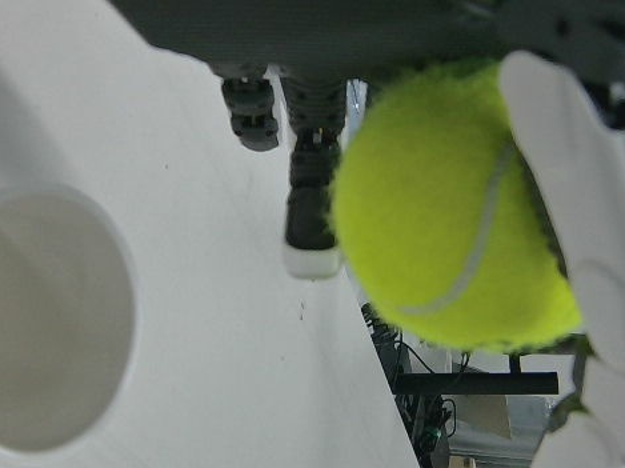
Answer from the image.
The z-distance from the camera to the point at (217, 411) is 47 centimeters.
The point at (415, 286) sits 13 centimeters from the camera.
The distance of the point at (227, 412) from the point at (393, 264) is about 39 centimeters.
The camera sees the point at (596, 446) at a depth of 10 centimeters.
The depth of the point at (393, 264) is 13 centimeters.
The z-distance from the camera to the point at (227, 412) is 49 centimeters.
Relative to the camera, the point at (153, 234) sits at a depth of 40 centimeters.
